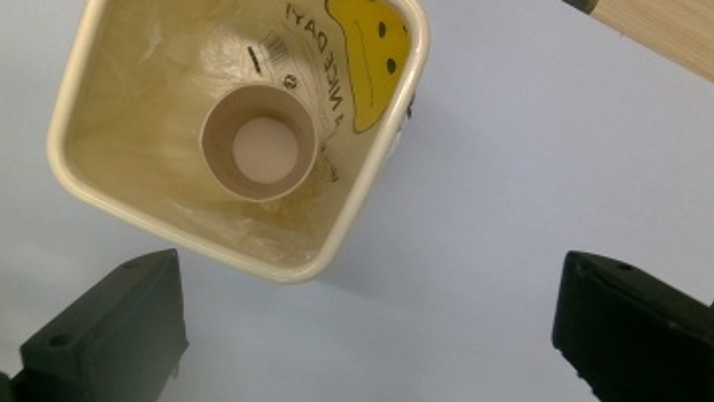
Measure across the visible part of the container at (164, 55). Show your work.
Actual span ≈ 15.7 cm
Edge pixels: (74, 50), (387, 155)
Span in the image = √((387 - 74)² + (155 - 50)²) = 330 px
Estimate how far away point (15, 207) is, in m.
0.362
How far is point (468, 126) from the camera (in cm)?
36.1
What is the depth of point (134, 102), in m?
0.274
